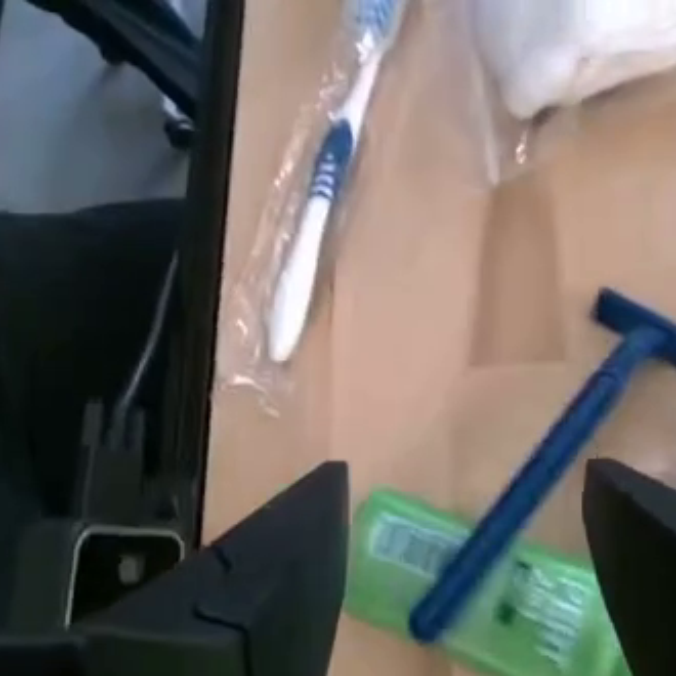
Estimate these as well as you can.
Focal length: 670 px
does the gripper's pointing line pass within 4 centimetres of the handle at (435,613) No.
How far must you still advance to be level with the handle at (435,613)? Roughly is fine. 4 centimetres.
